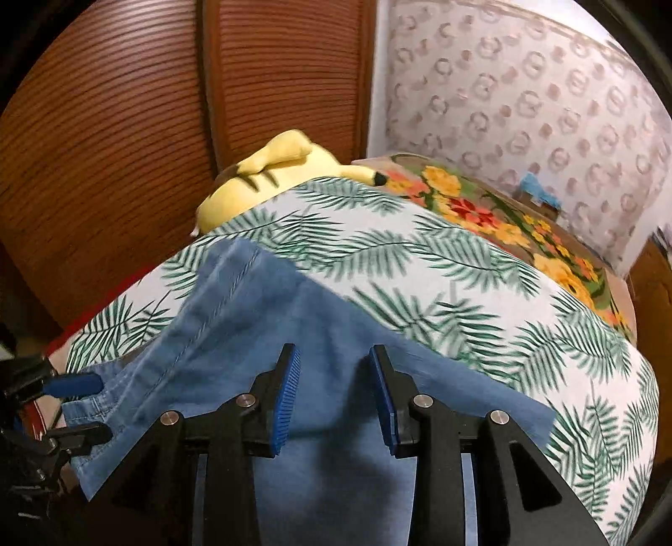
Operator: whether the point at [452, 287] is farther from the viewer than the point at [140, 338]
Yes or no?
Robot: yes
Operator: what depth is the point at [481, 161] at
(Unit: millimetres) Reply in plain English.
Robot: The range from the camera to the point at [481, 161] is 1372 mm.
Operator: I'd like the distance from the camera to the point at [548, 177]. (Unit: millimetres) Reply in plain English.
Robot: The point at [548, 177] sits 1119 mm from the camera.
